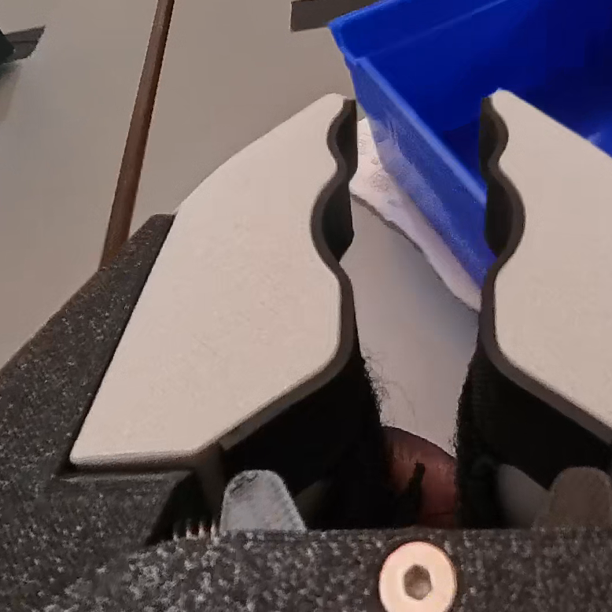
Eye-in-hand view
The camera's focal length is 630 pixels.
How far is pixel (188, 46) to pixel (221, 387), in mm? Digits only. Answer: 493
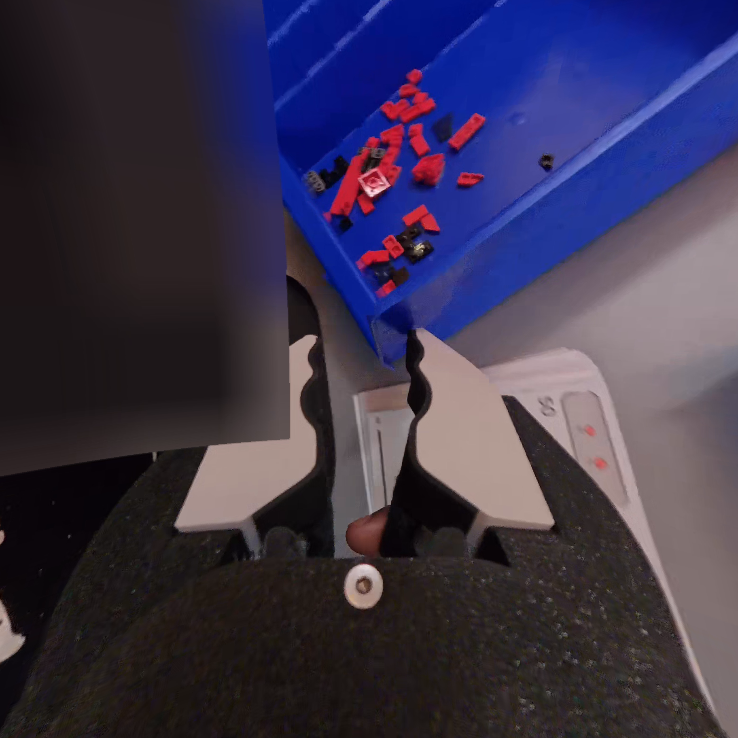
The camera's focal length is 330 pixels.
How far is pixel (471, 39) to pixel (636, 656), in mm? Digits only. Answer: 332
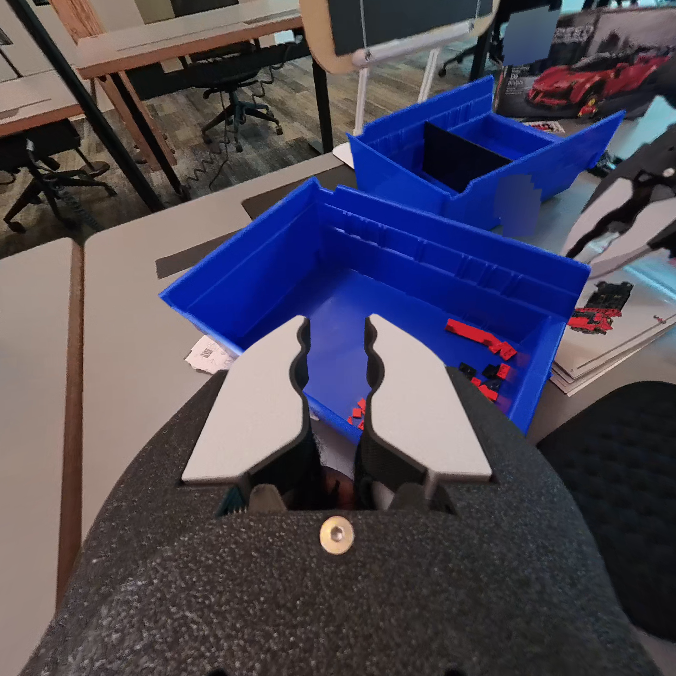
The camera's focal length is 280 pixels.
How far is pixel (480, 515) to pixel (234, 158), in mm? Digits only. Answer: 2724
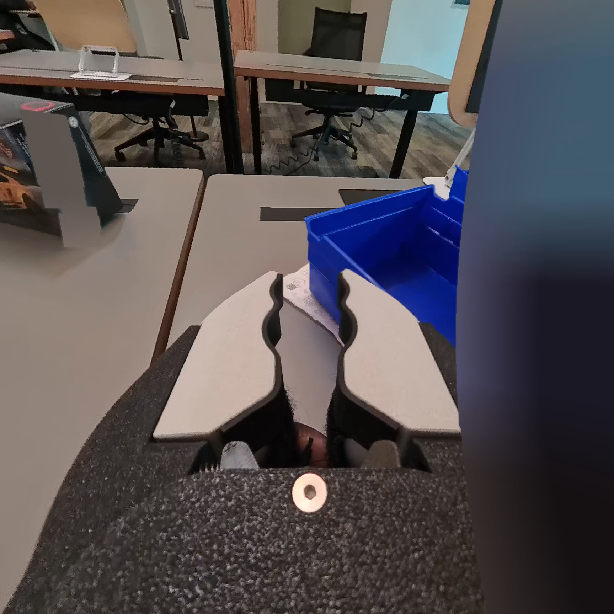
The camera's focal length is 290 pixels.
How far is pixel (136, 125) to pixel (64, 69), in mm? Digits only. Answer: 1814
